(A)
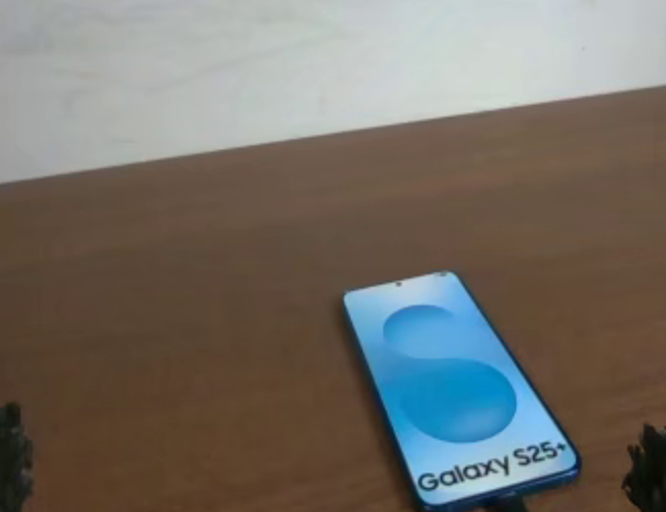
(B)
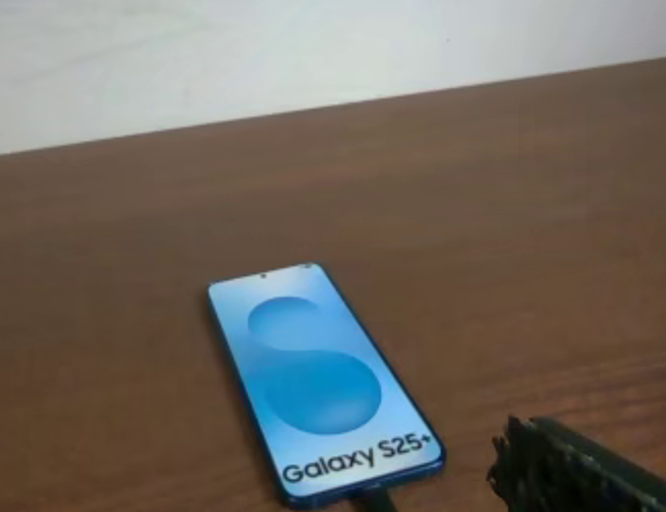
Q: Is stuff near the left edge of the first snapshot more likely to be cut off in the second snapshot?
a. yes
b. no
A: a. yes
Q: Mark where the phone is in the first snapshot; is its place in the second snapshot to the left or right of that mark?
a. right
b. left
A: b. left
